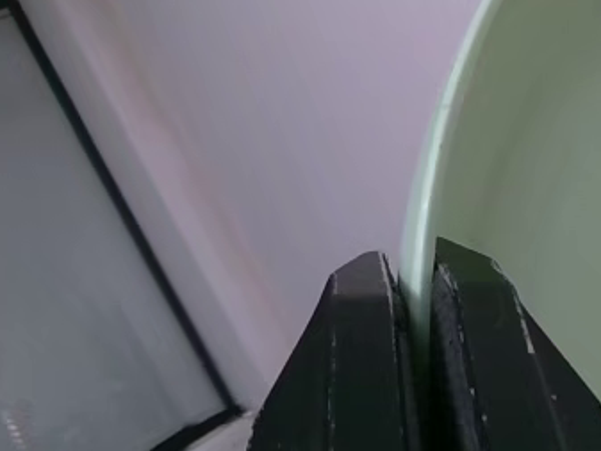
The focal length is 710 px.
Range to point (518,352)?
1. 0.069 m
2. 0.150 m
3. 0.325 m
1
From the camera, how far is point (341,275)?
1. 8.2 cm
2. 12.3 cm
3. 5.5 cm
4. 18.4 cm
1
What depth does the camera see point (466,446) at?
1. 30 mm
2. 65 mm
2
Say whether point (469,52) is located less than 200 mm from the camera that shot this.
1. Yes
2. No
1
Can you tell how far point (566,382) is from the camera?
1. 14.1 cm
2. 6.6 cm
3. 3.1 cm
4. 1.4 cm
2
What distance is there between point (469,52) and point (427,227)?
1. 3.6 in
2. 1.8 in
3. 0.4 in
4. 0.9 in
4
